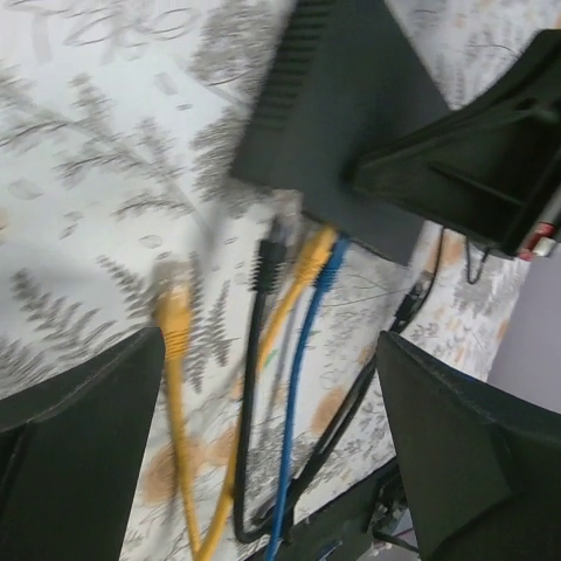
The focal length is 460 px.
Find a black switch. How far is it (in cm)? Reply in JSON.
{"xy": [340, 105], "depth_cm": 20.3}
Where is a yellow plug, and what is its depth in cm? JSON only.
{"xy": [311, 250], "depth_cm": 24.3}
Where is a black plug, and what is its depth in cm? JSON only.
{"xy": [271, 250], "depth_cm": 18.3}
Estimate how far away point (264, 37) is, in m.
0.190
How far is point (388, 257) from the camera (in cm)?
28.6
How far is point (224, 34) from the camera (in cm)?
17.6
